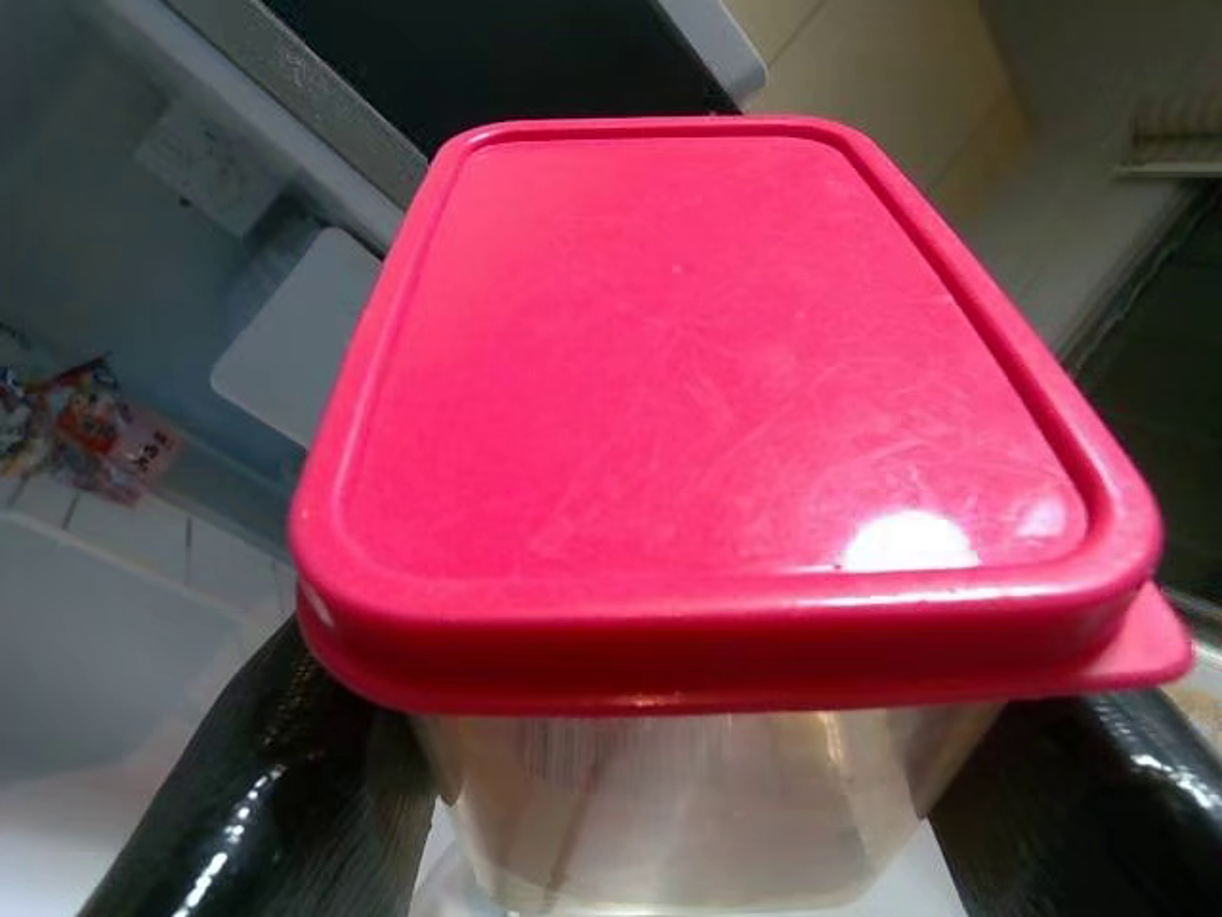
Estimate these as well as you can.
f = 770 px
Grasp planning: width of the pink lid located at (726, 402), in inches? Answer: Roughly 2.3 inches.
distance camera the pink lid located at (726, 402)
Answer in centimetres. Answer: Roughly 6.1 centimetres.
